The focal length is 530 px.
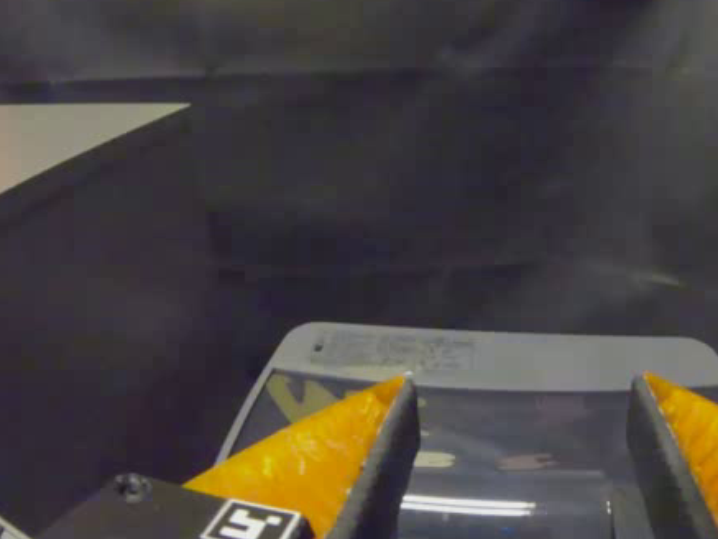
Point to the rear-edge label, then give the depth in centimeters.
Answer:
(390, 347), 40.5 centimeters

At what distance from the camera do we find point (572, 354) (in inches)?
14.10

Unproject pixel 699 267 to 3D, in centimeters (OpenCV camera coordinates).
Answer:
(48.8, 1.2, 66.0)

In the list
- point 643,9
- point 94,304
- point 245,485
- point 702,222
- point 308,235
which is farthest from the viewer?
point 308,235

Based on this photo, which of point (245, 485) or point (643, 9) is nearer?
point (245, 485)

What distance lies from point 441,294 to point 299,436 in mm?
716

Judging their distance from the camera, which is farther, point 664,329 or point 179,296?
point 664,329

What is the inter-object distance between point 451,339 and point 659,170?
468mm

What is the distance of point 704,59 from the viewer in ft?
1.70

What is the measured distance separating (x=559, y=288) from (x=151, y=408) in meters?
0.64

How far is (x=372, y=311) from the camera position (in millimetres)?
869

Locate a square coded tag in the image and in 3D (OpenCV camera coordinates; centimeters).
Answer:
(252, 528), at (-2.3, 5.1, 8.0)

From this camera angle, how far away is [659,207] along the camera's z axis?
26.09 inches

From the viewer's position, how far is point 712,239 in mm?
624

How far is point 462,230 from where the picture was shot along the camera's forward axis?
754mm

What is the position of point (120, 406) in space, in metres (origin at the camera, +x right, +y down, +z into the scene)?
(-0.165, 0.108, 0.312)

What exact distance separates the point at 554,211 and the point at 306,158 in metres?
0.36

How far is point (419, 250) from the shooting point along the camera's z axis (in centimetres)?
78.5

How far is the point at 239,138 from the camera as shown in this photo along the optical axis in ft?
2.37
